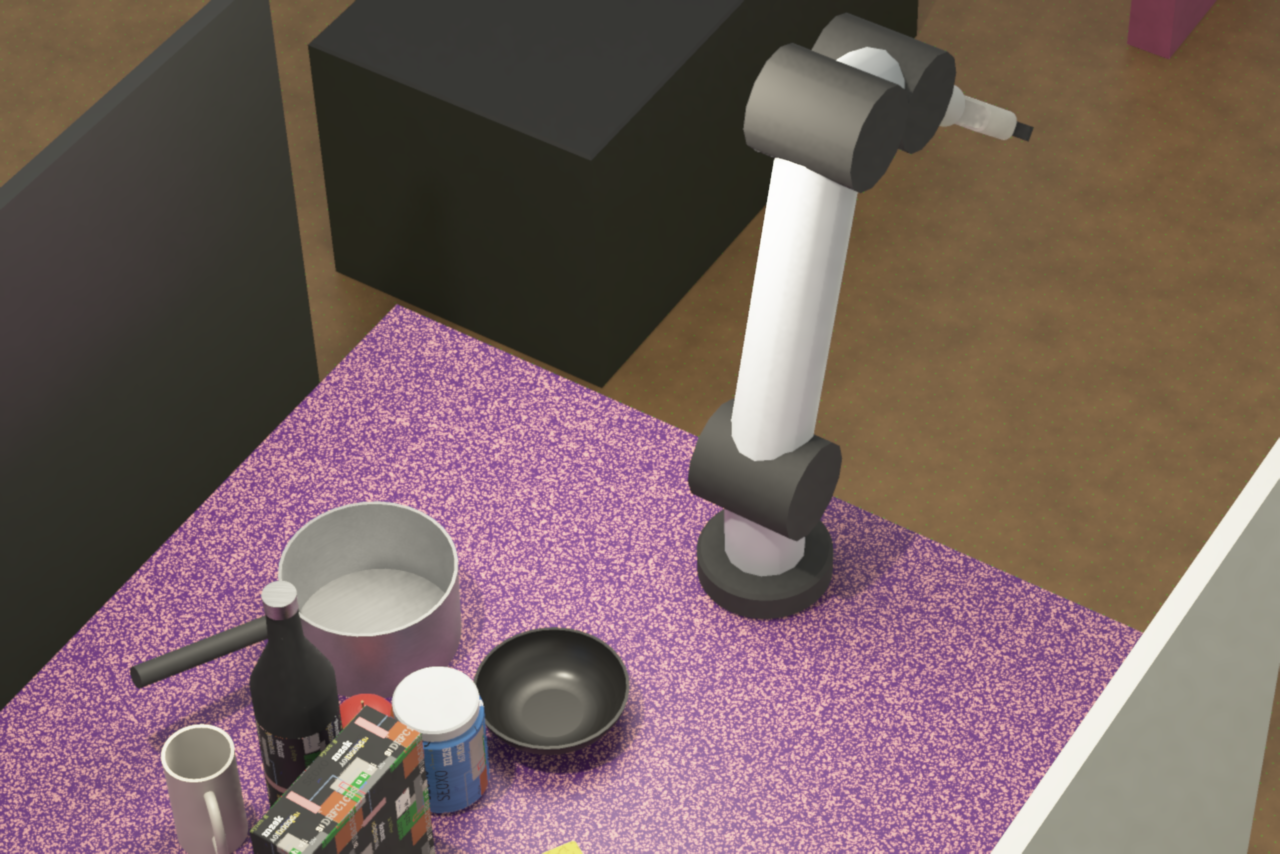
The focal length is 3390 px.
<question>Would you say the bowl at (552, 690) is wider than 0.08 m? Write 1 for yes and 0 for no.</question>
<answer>1</answer>
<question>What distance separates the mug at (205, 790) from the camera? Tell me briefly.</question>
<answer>Somewhere near 3.01 m.</answer>
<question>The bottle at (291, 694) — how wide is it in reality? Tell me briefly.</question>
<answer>Just about 0.07 m.</answer>
